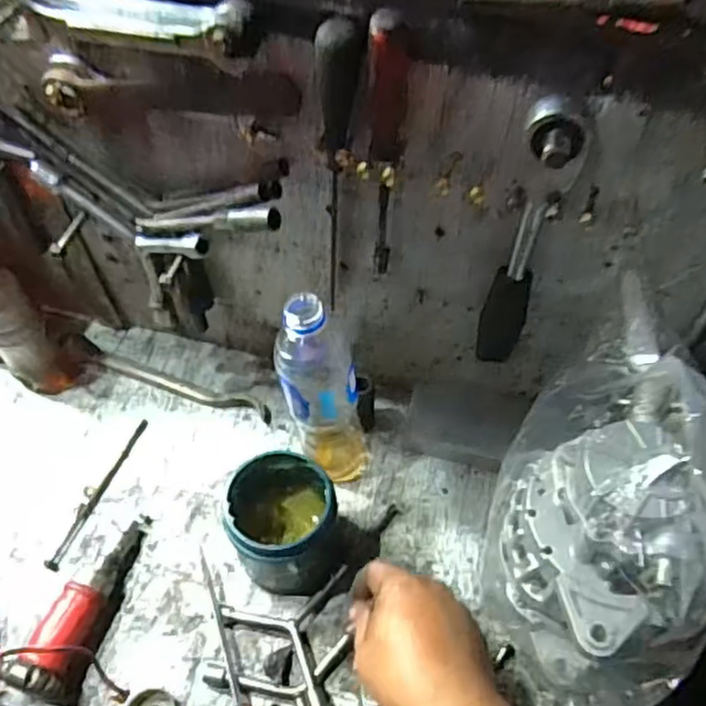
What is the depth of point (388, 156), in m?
0.450
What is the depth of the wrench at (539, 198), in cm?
49.4
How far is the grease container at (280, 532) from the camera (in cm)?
59.0
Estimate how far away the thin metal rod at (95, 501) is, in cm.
65.4
